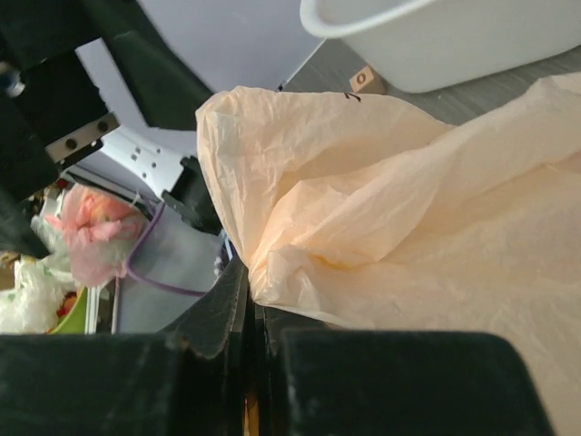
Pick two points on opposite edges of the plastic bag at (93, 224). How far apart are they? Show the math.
Actual size ~ 18.2 cm
Endpoints: (73, 276), (105, 194)
Size in the image = sqrt((105 - 73)**2 + (276 - 194)**2) = 88 px
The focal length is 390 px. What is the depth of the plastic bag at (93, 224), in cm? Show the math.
Distance from the camera = focal length * actual size / size in the image = 390 * 18.2 / 88 = 80.7 cm
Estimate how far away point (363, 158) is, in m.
0.121
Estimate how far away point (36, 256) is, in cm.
12.7
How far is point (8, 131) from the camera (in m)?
0.179
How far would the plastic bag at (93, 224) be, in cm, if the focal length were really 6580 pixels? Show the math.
Distance from the camera = focal length * actual size / size in the image = 6580 * 18.2 / 88 = 1360.9 cm
